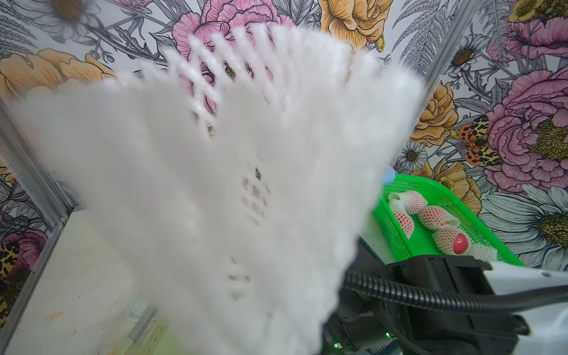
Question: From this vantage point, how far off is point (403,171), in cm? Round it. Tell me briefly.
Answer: Measured from the camera, point (403,171) is 92 centimeters away.

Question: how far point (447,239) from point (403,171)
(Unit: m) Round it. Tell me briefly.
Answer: From point (447,239) to point (403,171) it is 0.45 meters.

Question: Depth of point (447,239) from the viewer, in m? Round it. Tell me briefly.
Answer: Along the camera's viewing axis, point (447,239) is 0.53 meters out.

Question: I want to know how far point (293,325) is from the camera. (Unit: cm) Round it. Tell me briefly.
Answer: Point (293,325) has a depth from the camera of 6 centimeters.

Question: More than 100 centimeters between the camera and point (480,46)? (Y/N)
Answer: N

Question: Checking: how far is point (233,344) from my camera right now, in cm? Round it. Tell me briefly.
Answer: The depth of point (233,344) is 7 centimeters.

